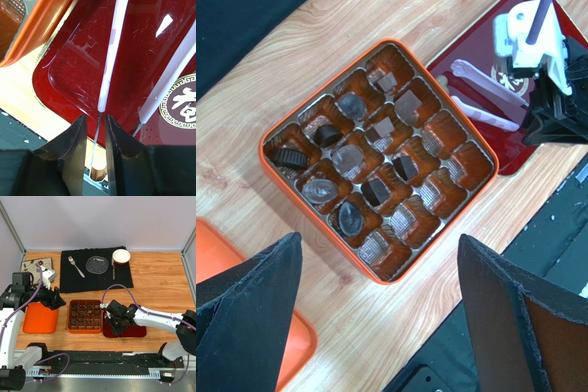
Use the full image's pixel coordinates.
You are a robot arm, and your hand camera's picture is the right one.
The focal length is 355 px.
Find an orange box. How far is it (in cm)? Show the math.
Location: (272, 176)
Edge pixels: (318, 90), (445, 231)
Size in pixels = sqrt((445 - 318)**2 + (231 - 90)**2) = 190 px
Physical size ~ 18.3 cm
Distance = focal length * physical size / size in pixels = 355 * 18.3 / 190 = 34.2 cm
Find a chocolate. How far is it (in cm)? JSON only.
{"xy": [376, 192], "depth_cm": 36.0}
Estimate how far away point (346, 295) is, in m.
0.376
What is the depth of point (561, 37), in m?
0.292
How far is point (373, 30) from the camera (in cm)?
40.6
